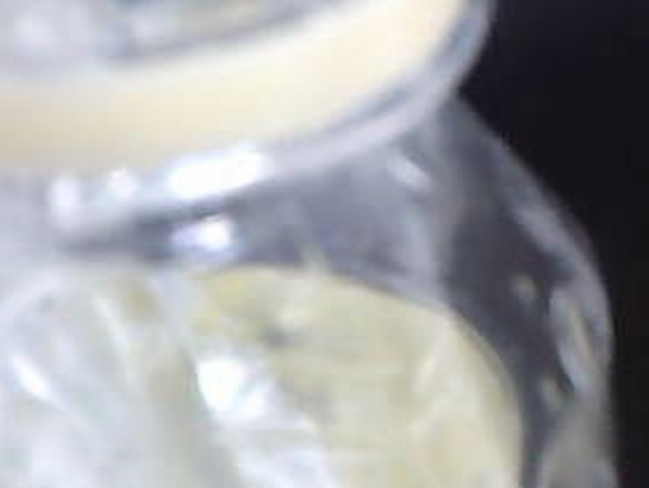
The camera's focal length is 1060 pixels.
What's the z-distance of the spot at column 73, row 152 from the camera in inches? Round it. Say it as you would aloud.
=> nine inches
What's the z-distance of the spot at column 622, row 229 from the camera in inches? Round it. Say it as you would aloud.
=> nine inches
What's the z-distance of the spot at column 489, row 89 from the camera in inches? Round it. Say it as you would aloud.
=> ten inches
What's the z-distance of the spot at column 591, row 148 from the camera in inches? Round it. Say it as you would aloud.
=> nine inches
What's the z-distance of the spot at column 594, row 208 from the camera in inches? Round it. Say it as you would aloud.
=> nine inches
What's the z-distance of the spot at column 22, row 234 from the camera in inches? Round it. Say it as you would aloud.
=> eight inches
